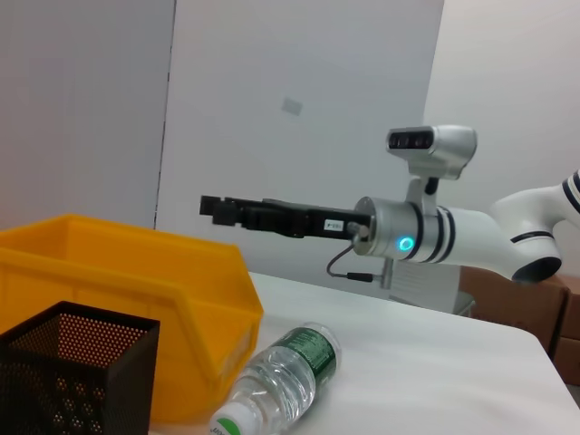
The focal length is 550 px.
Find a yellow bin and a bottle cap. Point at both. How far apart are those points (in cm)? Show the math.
Yellow bin: pixel (138, 285), depth ≈ 41.3 cm
Bottle cap: pixel (234, 419), depth ≈ 38.9 cm
Offset across the image ≈ 11.7 cm
Depth offset = 41.3 - 38.9 = 2.4 cm
Straight-line distance = sqrt(offset across the image^2 + depth offset^2) = sqrt(11.7^2 + 2.4^2) = 11.9 cm
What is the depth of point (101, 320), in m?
0.377
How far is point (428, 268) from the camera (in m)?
1.783
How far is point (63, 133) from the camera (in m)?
0.632
